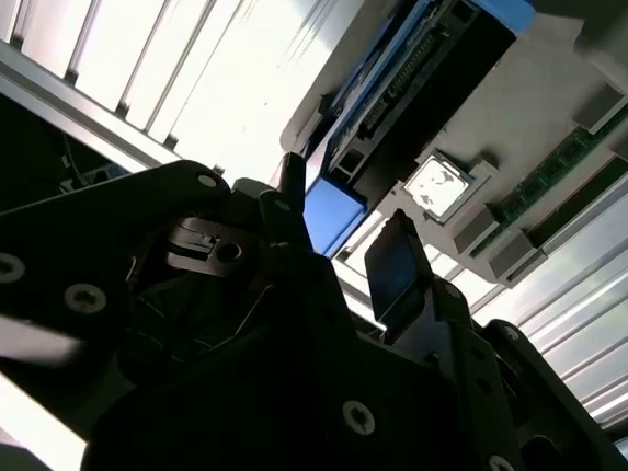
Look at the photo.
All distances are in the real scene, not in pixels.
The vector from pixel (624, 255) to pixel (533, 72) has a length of 16.9 cm.
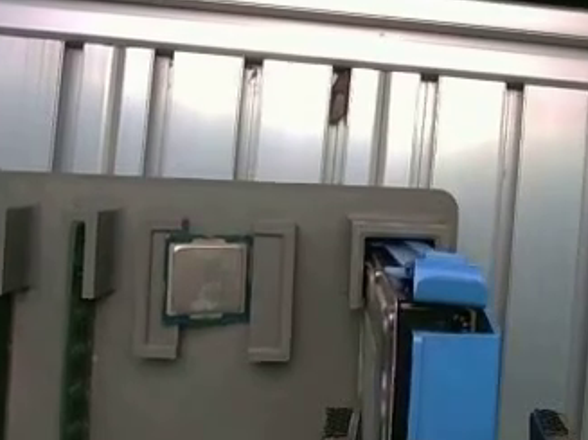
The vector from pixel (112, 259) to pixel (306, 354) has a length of 9.1 cm.
